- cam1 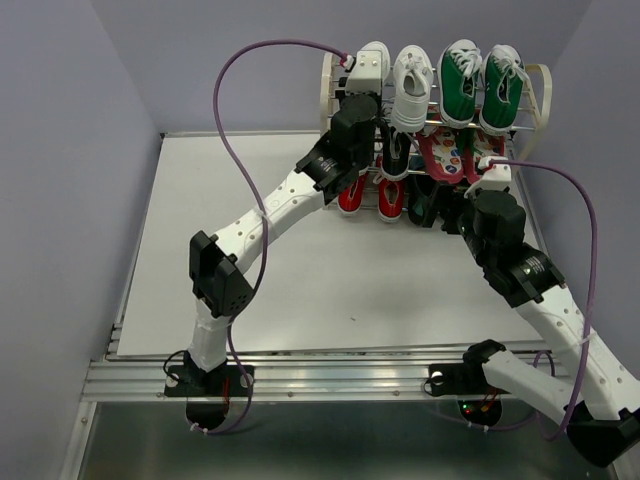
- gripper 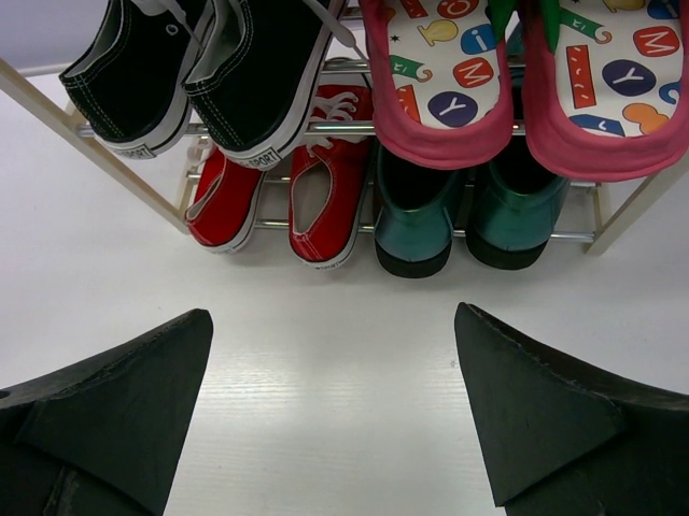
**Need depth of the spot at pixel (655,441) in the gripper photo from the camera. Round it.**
Roughly 0.05 meters

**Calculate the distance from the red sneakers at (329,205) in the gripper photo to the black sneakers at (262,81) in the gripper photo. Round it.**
Roughly 0.15 meters

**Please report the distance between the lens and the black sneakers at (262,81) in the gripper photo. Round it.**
Roughly 0.25 meters

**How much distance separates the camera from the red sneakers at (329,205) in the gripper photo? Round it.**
Roughly 0.38 meters

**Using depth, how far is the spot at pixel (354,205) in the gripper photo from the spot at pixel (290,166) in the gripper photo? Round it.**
Roughly 0.13 meters

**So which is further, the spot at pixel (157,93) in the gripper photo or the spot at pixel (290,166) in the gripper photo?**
The spot at pixel (290,166) in the gripper photo

